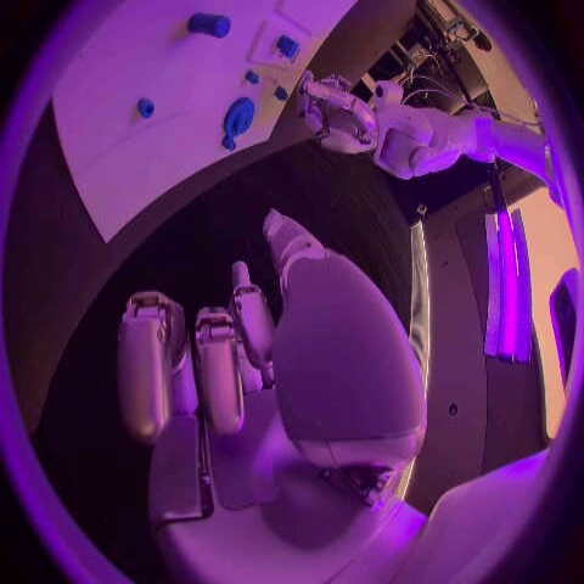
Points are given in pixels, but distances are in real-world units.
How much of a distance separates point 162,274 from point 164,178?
15.8cm

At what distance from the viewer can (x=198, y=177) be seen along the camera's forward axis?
26.4 cm

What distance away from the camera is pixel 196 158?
208mm

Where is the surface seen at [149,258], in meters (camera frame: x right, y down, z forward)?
(-0.272, -0.053, 0.253)

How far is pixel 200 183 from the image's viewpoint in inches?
11.04

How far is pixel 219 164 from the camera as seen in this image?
0.969 ft

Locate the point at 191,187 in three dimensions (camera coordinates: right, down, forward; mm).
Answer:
(-188, -164, 267)

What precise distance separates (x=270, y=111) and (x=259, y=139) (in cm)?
7.0

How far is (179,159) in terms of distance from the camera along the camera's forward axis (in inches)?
7.03

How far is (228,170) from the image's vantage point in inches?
13.47

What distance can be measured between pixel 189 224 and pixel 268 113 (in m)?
0.25

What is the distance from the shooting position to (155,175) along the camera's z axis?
15.7 cm

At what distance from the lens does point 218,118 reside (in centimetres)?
17.8

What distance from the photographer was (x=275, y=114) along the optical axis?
282 mm

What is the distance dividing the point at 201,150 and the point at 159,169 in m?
0.07

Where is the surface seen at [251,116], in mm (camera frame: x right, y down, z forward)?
(-60, -233, 209)

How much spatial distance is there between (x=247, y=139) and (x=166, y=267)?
27.0 centimetres
